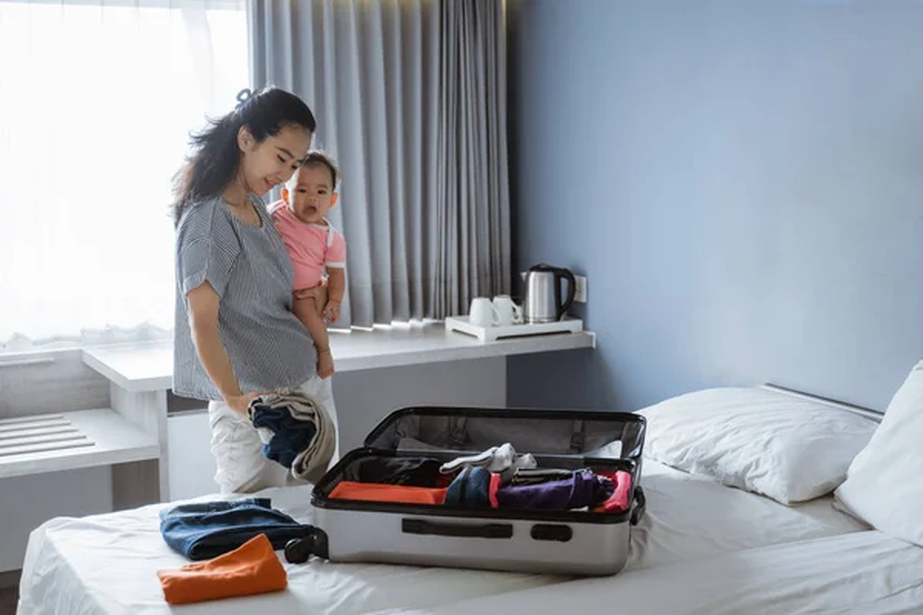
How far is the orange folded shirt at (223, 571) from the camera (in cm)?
184.2
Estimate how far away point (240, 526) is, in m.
2.086
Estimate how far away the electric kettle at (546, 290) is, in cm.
372.3
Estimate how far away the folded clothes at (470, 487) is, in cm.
200.4
